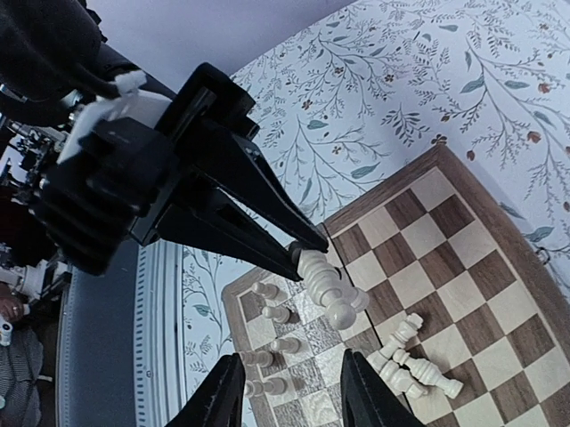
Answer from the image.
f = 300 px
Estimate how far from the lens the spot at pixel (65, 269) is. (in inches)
Maybe 28.2 in.
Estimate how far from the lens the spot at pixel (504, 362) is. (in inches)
Maybe 6.3 in.
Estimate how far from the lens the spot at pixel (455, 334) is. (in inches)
Maybe 7.5 in.
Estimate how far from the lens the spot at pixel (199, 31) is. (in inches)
Maybe 22.1 in.
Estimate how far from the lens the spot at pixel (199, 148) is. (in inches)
Maybe 5.0 in.
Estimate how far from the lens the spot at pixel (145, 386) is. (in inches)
Maybe 14.5 in.
